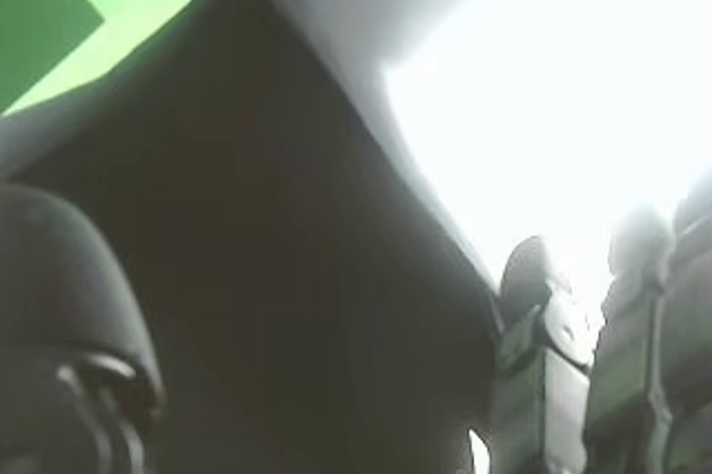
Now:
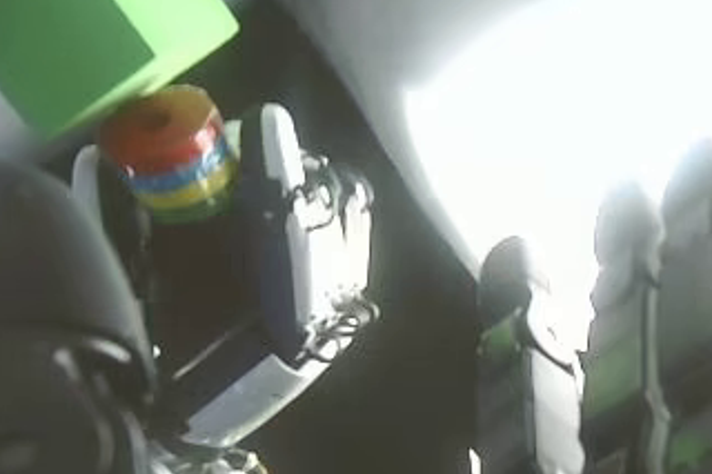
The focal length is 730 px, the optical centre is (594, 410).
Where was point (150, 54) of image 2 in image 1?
[99, 20]
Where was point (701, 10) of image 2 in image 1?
out of view
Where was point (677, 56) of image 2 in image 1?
[656, 17]
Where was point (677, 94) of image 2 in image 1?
[658, 56]
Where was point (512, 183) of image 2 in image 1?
[497, 158]
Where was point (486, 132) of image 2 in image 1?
[467, 107]
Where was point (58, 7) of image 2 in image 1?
out of view
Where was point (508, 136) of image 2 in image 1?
[490, 110]
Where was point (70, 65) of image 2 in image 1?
[17, 34]
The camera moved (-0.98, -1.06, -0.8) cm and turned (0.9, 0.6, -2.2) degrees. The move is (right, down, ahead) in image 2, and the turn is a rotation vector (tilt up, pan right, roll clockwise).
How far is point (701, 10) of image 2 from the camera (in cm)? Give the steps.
Match in image 1: out of view, so can't triangulate
Estimated depth ≈ 44.8 cm
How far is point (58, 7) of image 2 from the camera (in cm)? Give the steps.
Match in image 1: out of view, so can't triangulate
Estimated depth ≈ 22.8 cm
